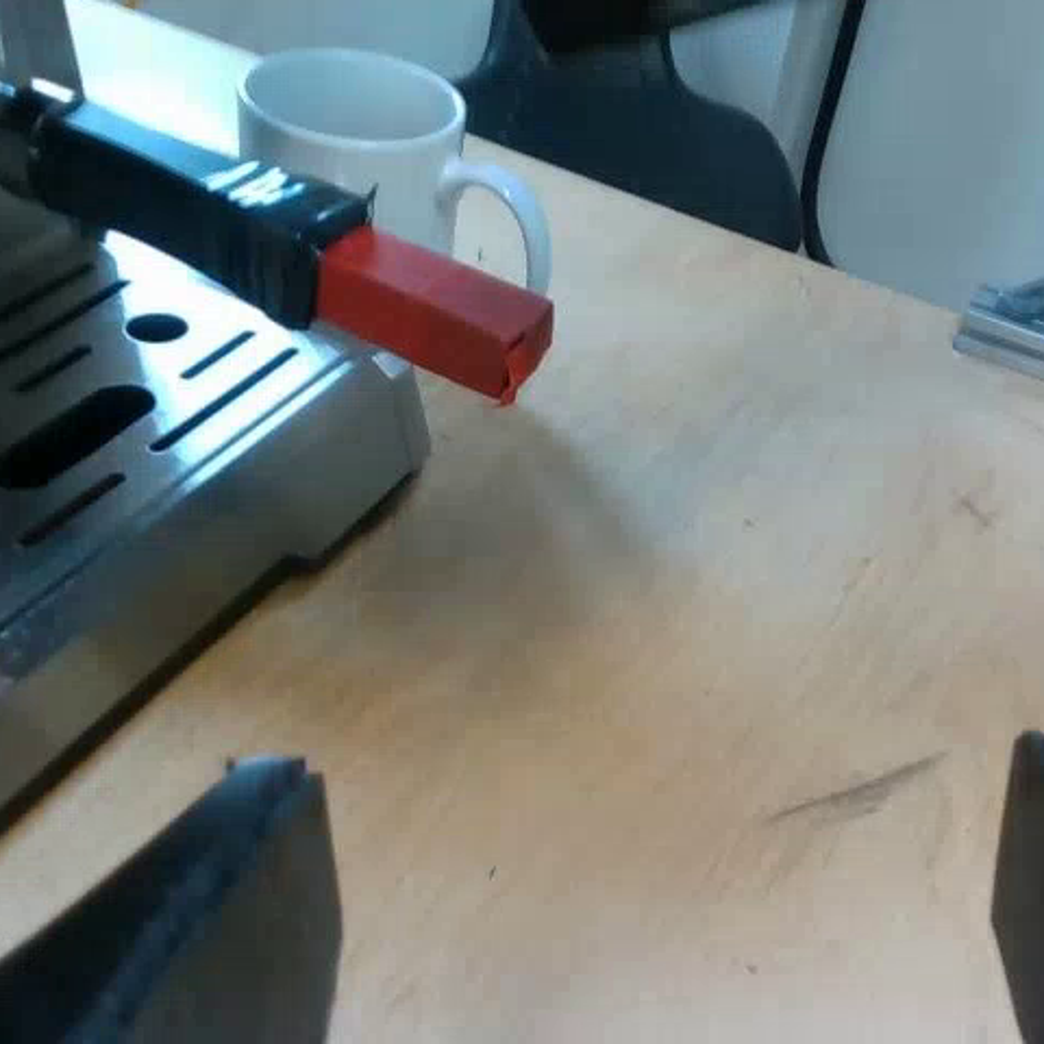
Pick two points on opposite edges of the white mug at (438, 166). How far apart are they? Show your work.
True span ≈ 12.3 cm
Edge pixels: (252, 69), (547, 224)
Apparent span = √((547 − 252)² + (224 − 69)²) = 333 px
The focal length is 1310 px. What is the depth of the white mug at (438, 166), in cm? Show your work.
Depth = focal length × true span ÷ apparent span = 1310 × 12.3 ÷ 333 = 48.4 cm
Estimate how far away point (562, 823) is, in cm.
36.8
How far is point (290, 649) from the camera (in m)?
0.40
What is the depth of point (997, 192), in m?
1.31
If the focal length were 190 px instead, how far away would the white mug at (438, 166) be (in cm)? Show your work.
Depth = focal length × true span ÷ apparent span = 190 × 12.3 ÷ 333 = 7.0 cm
